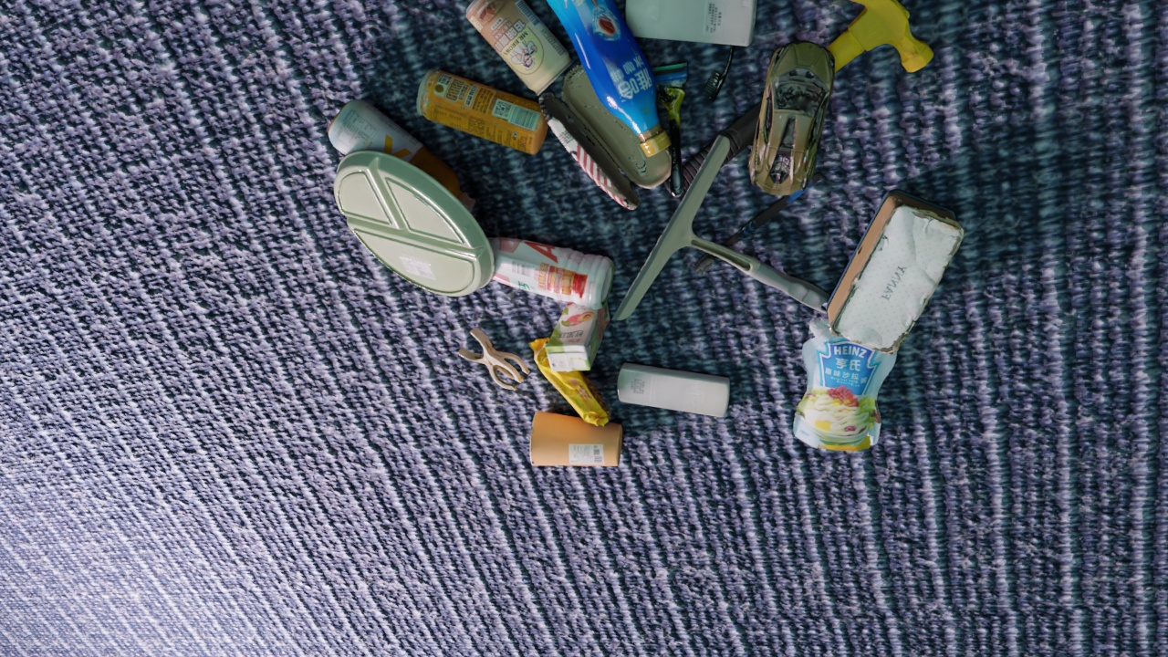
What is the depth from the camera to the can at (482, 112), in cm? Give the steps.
Edges: (418, 89), (548, 132)
Actual size across the line of sight ≈ 15.7 cm
Size in pixels = √((548 - 418)² + (132 - 89)²) = 137 px
Focal length ≈ 840 px
Depth = focal length · actual size / size in pixels = 840 · 15.7 / 137 = 96.3 cm
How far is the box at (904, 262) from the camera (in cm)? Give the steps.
Edges: (932, 205), (856, 343)
Actual size across the line of sight ≈ 17.5 cm
Size in pixels = √((932 - 856)² + (343 - 205)²) = 158 px
Depth = focal length · actual size / size in pixels = 840 · 17.5 / 158 = 93.0 cm
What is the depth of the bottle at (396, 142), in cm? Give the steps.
Edges: (340, 110), (472, 209)
Actual size across the line of sight ≈ 20.0 cm
Size in pixels = √((472 - 340)² + (209 - 110)²) = 165 px
Depth = focal length · actual size / size in pixels = 840 · 20.0 / 165 = 101.8 cm
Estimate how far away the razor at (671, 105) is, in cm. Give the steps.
Edges: (662, 65), (679, 197)
Actual size across the line of sight ≈ 14.7 cm
Size in pixels = √((679 - 662)² + (197 - 65)²) = 133 px
Depth = focal length · actual size / size in pixels = 840 · 14.7 / 133 = 92.8 cm
